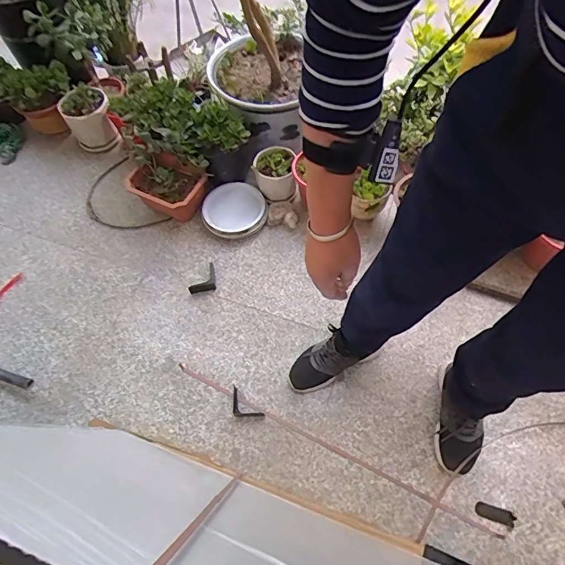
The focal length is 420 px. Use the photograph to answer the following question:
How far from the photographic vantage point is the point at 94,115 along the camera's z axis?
142.6cm

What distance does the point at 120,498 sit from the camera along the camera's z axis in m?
0.776

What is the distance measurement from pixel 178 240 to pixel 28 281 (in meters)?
0.468

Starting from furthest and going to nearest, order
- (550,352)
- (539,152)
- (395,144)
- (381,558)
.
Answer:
(381,558) → (550,352) → (395,144) → (539,152)

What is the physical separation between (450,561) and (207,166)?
1.155 m

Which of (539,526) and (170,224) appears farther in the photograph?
(170,224)

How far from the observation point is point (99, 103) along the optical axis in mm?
1434

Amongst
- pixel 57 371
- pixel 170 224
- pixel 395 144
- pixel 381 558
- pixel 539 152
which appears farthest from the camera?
pixel 170 224

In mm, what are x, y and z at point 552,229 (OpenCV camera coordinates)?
(283, -56, 442)

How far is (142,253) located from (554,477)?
4.045 ft

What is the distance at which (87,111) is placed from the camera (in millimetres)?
1404

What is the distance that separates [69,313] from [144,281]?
224mm

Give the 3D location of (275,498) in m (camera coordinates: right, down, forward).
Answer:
(-0.017, 0.484, 0.944)

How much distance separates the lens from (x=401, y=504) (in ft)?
3.058

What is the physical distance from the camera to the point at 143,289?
49.35 inches

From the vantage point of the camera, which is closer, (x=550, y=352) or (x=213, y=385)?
(x=550, y=352)

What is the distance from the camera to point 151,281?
4.156ft

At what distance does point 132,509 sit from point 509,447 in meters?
0.831

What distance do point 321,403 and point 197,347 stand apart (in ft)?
1.200

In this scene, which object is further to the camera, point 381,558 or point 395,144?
point 381,558

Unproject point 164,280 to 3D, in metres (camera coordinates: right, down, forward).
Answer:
(-0.353, -0.007, 1.266)

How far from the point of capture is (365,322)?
2.945 ft

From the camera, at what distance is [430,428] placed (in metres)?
1.008
